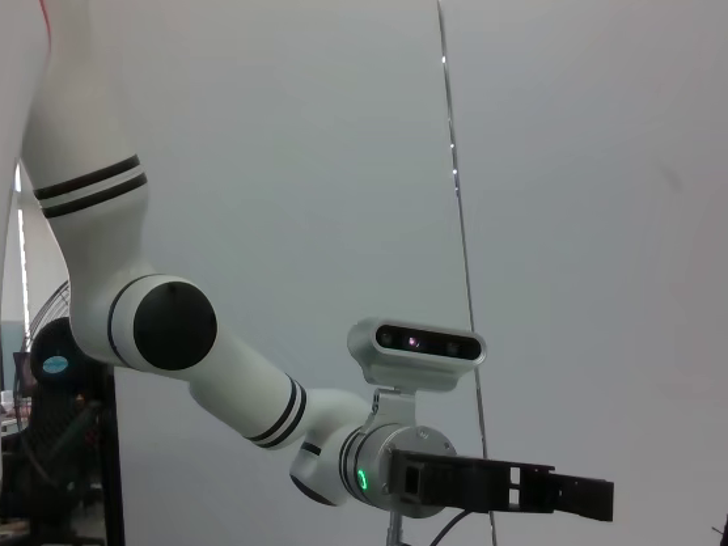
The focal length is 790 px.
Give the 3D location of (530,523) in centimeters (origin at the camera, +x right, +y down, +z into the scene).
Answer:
(18.2, 27.3, 87.4)

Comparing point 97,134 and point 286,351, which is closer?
point 97,134

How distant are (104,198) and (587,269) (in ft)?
1.784

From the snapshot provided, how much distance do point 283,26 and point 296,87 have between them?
6.7 cm

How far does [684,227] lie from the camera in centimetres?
86.8

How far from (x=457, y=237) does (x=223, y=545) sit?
1.388 feet

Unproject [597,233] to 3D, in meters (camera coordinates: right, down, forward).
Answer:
(0.256, -0.043, 0.869)

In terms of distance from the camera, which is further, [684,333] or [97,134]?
[684,333]

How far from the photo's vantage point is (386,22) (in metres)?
0.867

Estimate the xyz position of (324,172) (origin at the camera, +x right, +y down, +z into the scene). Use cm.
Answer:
(-4.4, -11.1, 86.8)

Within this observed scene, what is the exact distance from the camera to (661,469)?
2.856 feet

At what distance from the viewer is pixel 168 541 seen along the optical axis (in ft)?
2.875

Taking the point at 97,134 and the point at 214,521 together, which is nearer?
the point at 97,134

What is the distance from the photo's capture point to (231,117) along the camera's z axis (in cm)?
86.7

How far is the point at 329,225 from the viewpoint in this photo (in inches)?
34.17

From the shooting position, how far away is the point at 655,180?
868mm

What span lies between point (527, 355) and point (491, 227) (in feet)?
0.479

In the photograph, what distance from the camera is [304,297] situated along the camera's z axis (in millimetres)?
869

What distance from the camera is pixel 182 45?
0.867 meters

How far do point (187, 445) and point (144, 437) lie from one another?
0.157ft

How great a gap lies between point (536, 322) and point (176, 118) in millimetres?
453
